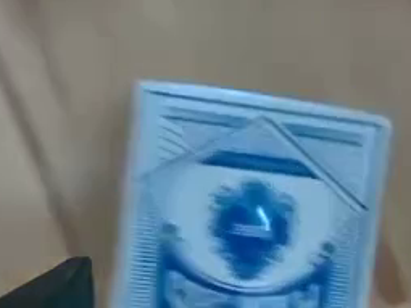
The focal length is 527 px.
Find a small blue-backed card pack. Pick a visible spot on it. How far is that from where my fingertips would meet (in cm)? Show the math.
Where the fingertips would meet: at (269, 286), depth: about 10.9 cm
Small blue-backed card pack: at (245, 287), depth: about 13.0 cm
Ahead = object depth - fingertip depth = 13.0 - 10.9 = 2.1 cm
Right of the fingertips: about -0.4 cm
Down from the fingertips: about 0.4 cm
Distance = sqrt(ahead^2 + right^2 + down^2) = sqrt(2.1^2 + (-0.4)^2 + 0.4^2) = 2.2 cm
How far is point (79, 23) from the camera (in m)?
0.144
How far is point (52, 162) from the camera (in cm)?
14.6
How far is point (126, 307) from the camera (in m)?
0.128
